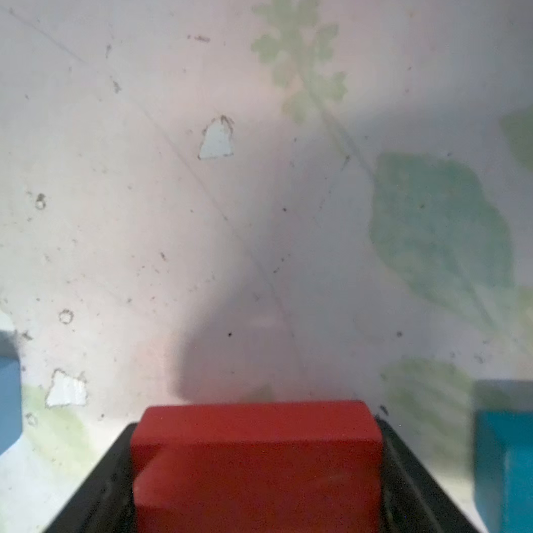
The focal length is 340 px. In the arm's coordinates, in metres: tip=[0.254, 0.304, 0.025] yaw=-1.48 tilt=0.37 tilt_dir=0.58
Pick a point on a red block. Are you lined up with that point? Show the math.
Red block: pixel (237, 468)
Where the gripper would land: (247, 431)
Error right in the picture ≈ 0.001 m
Error up in the picture ≈ 0.003 m
Picture right, in the arm's axes = (cos(yaw), sin(yaw)) = (cos(-1.48), sin(-1.48)) = (0.091, -0.996)
Picture up, in the arm's axes = (-sin(yaw), cos(yaw)) = (0.996, 0.091)
Move = error right · picture right + error up · picture up = 0.001 · (0.091, -0.996) + 0.003 · (0.996, 0.091) = (0.003, -0.001) m
New position = tip + move = (0.254, 0.304) + (0.003, -0.001) = (0.257, 0.303) m
Distance to move = √(0.003² + (-0.001)²) = 0.003 m
Lined up (within 0.02 m)? 0.003 < 0.02, so yes
